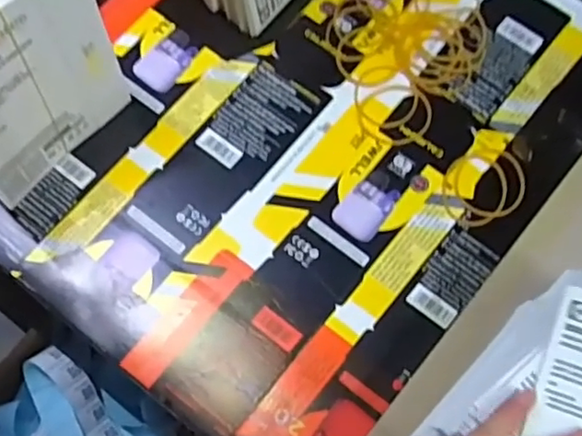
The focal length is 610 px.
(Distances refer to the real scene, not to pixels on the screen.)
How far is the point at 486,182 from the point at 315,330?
152mm

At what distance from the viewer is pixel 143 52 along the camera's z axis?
0.457 meters

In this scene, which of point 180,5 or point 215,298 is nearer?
point 215,298

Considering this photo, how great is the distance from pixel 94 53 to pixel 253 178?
12.2 cm

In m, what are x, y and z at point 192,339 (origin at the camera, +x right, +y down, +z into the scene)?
(-0.063, 0.078, 0.374)

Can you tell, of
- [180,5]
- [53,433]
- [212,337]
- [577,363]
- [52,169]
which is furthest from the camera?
[53,433]

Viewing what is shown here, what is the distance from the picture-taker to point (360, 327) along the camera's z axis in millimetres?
376

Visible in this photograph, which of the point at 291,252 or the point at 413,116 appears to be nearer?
the point at 291,252

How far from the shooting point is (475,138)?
0.431 metres

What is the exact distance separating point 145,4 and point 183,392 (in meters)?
0.284

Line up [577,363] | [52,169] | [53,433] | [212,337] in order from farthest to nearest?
[53,433], [52,169], [212,337], [577,363]

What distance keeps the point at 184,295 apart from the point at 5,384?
19.52 inches

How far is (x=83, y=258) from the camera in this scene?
392mm

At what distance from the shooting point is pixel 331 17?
470 millimetres

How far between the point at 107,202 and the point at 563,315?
0.283 m

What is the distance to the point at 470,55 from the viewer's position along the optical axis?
0.456m

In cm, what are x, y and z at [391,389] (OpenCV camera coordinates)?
(6.1, 10.6, 36.0)

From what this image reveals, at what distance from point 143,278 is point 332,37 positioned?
0.218 meters

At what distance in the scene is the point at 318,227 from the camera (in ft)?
1.324

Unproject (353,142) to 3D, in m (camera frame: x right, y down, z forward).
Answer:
(0.041, -0.047, 0.430)

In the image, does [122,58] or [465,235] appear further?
[122,58]

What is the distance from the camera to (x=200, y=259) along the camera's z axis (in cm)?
39.4

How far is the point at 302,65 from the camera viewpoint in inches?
17.91
